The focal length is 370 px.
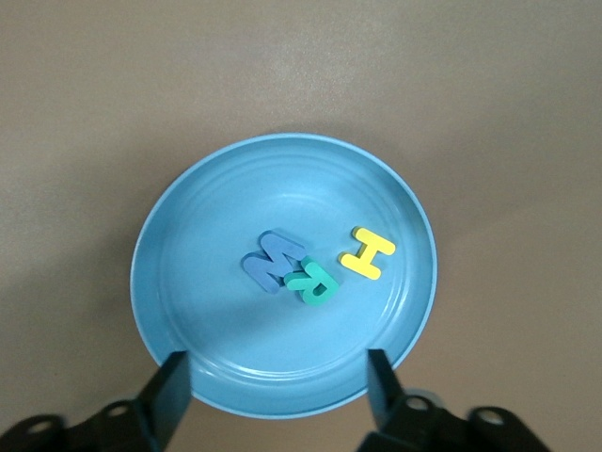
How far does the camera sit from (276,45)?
0.221 m

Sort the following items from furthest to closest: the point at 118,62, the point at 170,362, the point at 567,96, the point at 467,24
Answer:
the point at 567,96, the point at 467,24, the point at 118,62, the point at 170,362

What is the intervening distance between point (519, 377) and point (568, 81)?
0.240 metres

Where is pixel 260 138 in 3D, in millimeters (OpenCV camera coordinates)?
(-24, -50, 206)

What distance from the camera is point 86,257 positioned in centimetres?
23.5

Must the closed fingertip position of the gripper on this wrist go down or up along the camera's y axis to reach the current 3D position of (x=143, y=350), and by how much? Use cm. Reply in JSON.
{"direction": "down", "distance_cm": 2.8}

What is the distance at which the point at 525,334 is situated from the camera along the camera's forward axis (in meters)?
0.302

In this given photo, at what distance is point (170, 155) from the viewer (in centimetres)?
22.8

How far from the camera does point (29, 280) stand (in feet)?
0.766

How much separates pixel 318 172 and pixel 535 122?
0.162m

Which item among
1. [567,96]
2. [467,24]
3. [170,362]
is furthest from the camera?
[567,96]

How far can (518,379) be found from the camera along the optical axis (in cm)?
31.3

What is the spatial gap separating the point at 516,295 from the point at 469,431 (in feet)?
0.749

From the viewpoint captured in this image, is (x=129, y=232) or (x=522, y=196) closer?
(x=129, y=232)

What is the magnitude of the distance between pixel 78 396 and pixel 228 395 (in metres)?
0.109

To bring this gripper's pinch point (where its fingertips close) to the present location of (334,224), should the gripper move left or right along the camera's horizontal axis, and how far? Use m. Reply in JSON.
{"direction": "right", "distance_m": 0.032}

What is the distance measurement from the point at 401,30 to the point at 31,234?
26.7 cm

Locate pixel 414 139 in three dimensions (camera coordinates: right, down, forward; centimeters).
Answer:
(7.6, -6.0, 24.7)

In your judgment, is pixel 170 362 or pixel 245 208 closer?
pixel 170 362

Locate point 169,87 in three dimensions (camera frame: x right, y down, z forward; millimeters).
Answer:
(-80, -85, 218)

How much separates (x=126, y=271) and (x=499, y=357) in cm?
30.0

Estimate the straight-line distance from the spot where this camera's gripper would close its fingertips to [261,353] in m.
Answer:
0.108

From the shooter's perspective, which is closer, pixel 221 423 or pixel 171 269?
pixel 171 269

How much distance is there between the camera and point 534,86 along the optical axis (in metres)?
0.250

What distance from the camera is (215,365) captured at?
256 mm

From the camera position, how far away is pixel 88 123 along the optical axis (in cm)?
21.7

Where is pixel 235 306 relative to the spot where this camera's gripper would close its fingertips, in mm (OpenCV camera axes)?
(-36, -5, 90)
